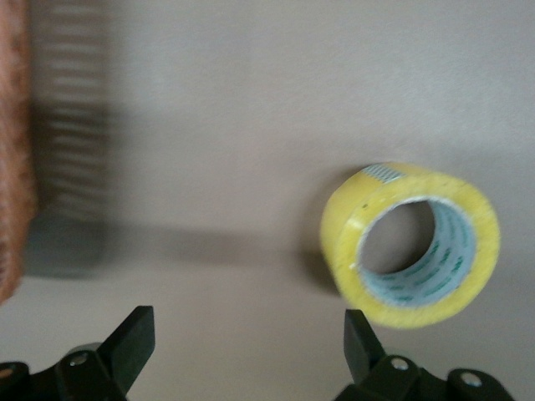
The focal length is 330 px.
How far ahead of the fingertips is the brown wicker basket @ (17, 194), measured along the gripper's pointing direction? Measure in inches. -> 0.7 inches.
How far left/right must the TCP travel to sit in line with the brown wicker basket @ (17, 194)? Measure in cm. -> 12.8 centimeters left.
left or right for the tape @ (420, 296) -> Right.
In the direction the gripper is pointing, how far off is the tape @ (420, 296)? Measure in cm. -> 6.7 centimeters.
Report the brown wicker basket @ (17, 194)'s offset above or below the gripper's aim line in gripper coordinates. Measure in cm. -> 6.6 centimeters up.
